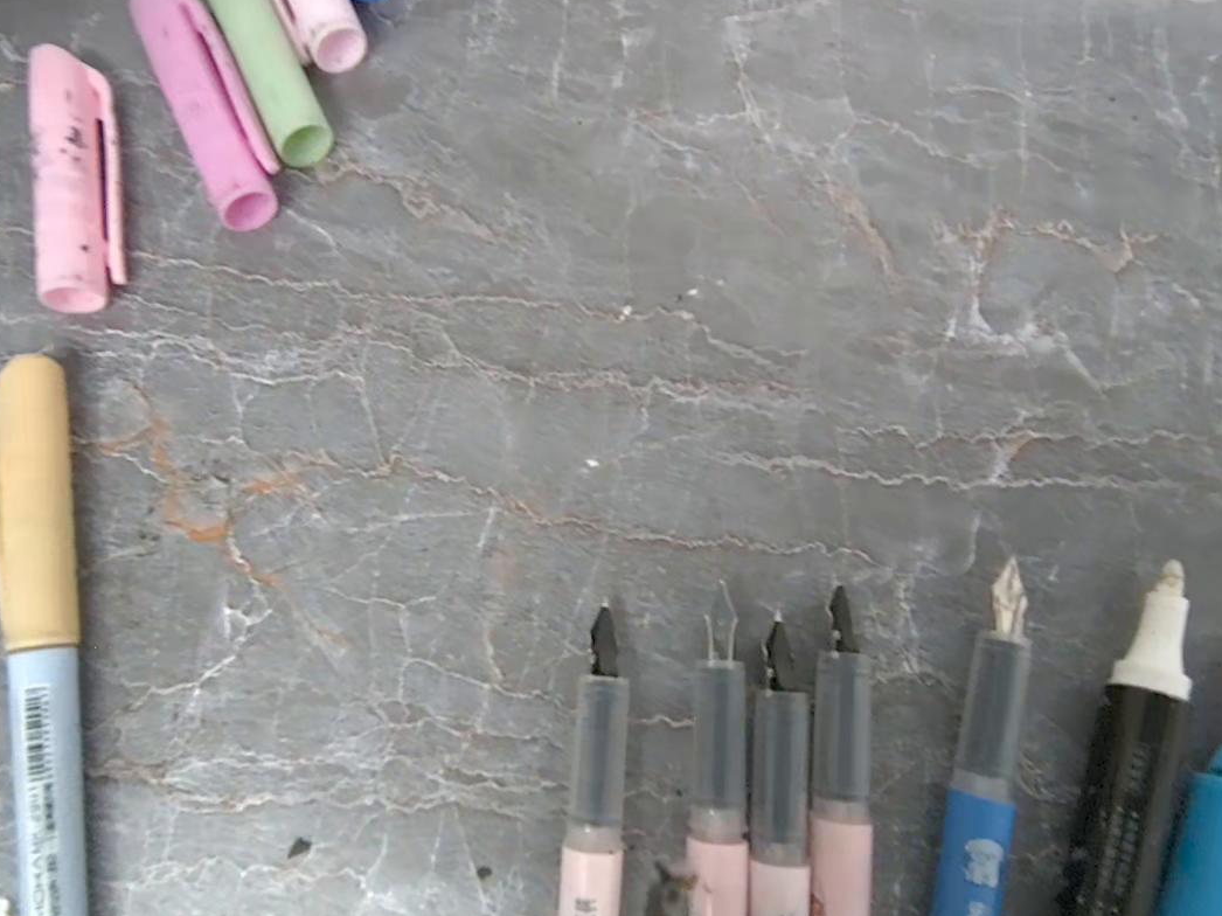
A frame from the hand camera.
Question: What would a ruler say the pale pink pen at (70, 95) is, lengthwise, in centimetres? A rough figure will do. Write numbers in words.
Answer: Six centimetres

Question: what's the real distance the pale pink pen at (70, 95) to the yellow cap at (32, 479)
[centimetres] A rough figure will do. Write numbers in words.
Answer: Nine centimetres

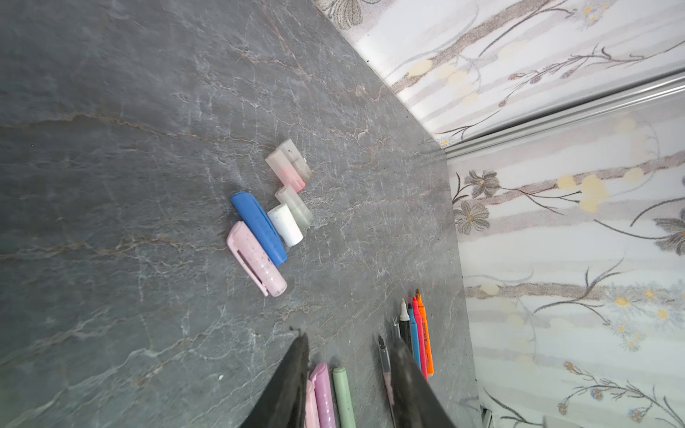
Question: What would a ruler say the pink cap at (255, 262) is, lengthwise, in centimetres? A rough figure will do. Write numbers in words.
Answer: Six centimetres

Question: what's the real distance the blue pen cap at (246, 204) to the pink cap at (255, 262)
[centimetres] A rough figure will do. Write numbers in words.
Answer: Four centimetres

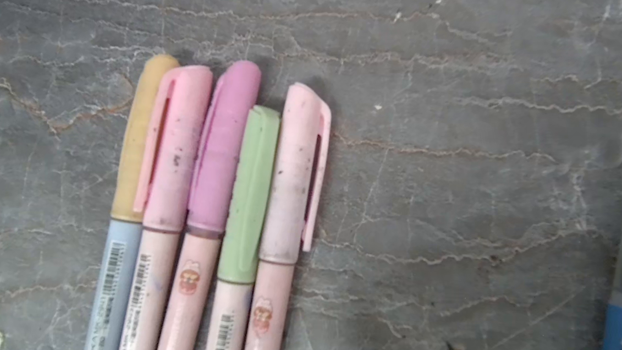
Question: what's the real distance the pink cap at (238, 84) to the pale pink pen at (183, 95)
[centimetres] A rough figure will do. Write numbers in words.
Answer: Two centimetres

